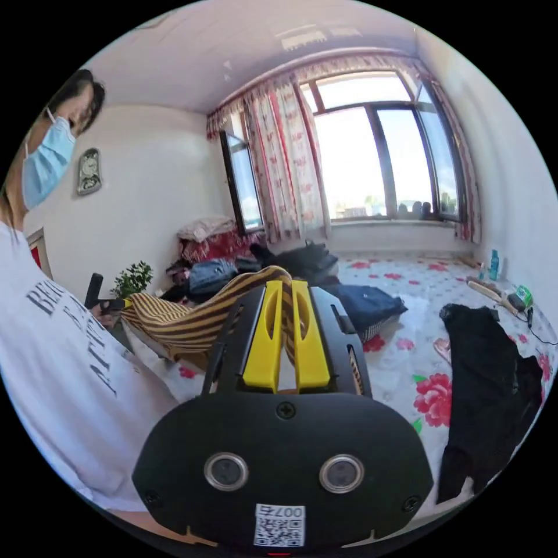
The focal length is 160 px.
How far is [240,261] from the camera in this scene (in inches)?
45.04

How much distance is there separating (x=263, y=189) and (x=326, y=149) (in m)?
1.003

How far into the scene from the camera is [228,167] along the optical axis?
1.787 m

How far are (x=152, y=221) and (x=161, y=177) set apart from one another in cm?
61.8

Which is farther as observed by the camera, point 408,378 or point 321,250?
point 321,250

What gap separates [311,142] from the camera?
1.526m

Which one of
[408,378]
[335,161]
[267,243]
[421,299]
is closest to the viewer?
[408,378]

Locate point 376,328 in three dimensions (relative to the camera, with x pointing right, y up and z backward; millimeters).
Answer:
(406, -184, -599)

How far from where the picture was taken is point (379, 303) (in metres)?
0.665

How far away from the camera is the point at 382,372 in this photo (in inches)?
19.66

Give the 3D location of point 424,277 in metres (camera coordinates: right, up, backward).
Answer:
(1.252, 0.057, -1.081)

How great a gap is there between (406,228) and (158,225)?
2998 mm

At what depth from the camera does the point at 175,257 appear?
183.4 cm

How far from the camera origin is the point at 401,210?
157.9 centimetres

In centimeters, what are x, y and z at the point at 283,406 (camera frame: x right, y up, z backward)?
(0.1, -4.1, -4.6)

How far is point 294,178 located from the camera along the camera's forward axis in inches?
71.28

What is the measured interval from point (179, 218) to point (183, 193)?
1.205 feet

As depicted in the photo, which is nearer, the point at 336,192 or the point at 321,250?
the point at 321,250

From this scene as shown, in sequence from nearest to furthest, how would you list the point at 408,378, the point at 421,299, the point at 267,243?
the point at 408,378
the point at 421,299
the point at 267,243

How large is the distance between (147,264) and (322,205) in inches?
87.53

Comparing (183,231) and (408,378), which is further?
(183,231)

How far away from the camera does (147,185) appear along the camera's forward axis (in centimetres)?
137.5

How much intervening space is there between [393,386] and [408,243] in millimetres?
1814
